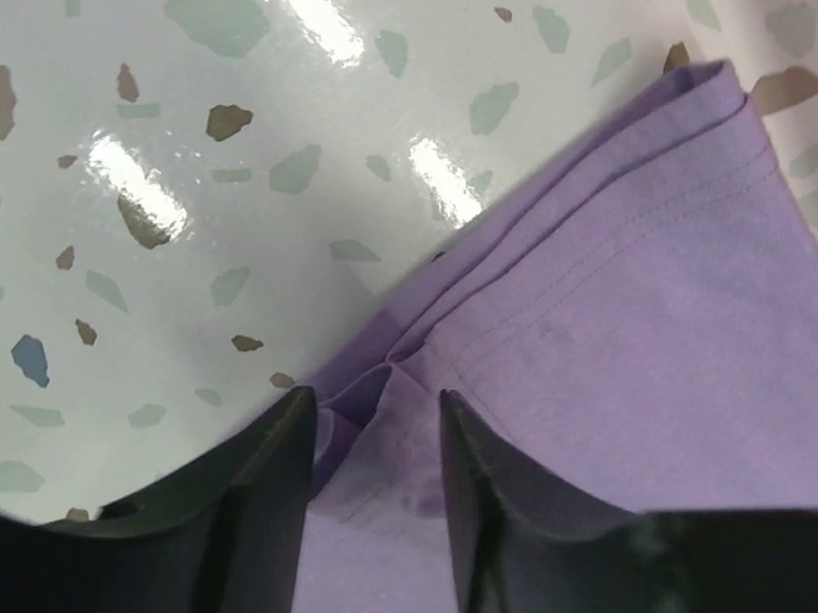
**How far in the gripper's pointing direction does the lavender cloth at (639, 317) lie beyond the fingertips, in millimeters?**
36 mm

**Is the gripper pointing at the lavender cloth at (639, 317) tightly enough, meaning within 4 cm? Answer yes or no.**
no

